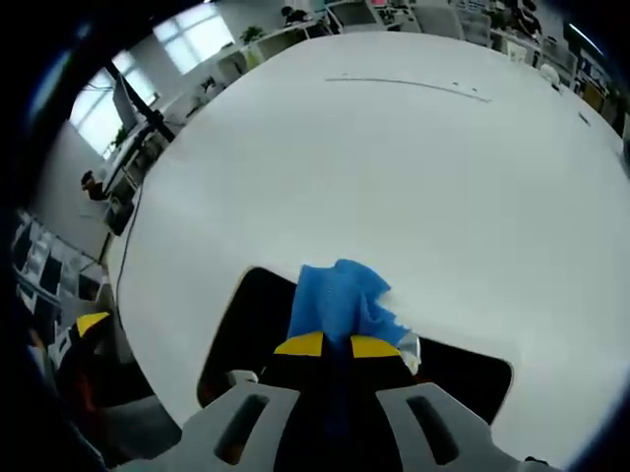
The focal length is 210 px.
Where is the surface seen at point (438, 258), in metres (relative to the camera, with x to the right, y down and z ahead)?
(0.081, 0.013, 0.137)

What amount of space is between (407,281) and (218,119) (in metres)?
0.502

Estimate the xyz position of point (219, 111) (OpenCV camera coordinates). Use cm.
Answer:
(-28.2, -33.4, 40.6)

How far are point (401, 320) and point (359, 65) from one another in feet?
1.547

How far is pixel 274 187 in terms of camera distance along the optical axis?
210 millimetres

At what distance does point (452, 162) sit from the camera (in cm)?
16.7

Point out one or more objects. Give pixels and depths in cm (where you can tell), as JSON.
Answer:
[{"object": "mirror", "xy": [246, 324]}, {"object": "cloth", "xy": [337, 300], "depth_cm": 10.8}]

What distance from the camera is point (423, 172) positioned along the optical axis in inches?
6.71

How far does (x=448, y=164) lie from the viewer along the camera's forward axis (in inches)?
6.60

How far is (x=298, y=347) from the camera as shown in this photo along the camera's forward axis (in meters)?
0.088

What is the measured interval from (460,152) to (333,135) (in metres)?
0.145

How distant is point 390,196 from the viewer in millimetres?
170

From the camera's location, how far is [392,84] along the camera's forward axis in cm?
25.6

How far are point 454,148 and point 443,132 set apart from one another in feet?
0.099

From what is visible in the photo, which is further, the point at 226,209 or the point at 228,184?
the point at 228,184

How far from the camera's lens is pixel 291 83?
1.146 ft

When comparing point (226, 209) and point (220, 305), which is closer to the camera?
point (220, 305)

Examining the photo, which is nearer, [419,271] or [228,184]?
[419,271]
